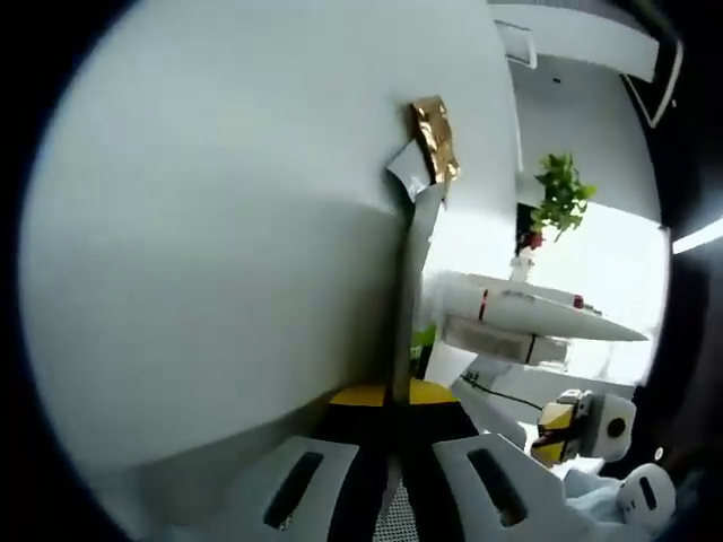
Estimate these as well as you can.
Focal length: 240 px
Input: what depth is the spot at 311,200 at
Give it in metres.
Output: 0.066 m.
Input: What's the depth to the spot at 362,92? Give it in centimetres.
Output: 7.0 cm.
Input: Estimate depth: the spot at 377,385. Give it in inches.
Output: 4.1 in.
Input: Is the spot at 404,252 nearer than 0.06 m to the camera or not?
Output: Nope.
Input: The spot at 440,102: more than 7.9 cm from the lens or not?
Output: Yep.
